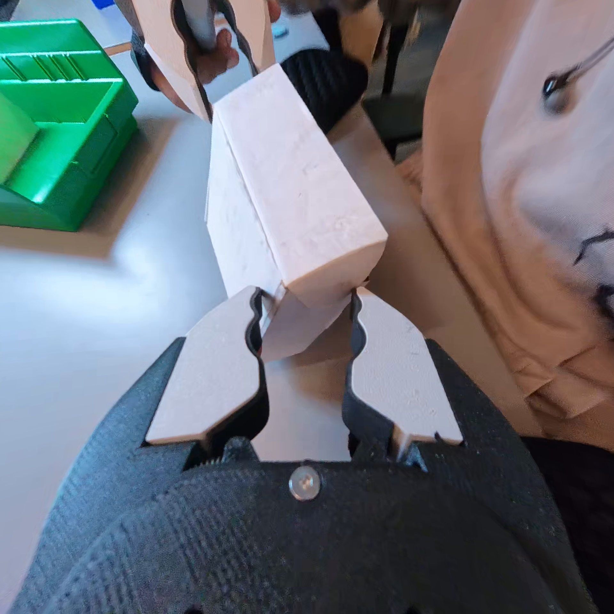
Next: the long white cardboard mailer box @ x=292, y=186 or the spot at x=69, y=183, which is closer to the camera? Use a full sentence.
Of the long white cardboard mailer box @ x=292, y=186 and the spot at x=69, y=183, the lower depth value goes to the long white cardboard mailer box @ x=292, y=186.
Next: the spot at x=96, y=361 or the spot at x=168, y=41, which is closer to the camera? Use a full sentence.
Of the spot at x=96, y=361 and the spot at x=168, y=41, the lower depth value goes to the spot at x=168, y=41.
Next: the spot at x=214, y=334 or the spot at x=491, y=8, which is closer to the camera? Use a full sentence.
Of the spot at x=214, y=334 and the spot at x=491, y=8, the lower depth value goes to the spot at x=214, y=334.
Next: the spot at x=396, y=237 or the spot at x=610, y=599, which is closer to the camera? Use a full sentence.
Of the spot at x=396, y=237 and the spot at x=610, y=599, the lower depth value goes to the spot at x=610, y=599.
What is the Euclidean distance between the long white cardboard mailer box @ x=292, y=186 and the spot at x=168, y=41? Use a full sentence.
The straight-line distance between the long white cardboard mailer box @ x=292, y=186 and the spot at x=168, y=41 is 15 centimeters.
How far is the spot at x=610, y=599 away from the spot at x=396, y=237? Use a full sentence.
Measured point to point, the spot at x=610, y=599 and the spot at x=396, y=237 are 27 centimeters apart.
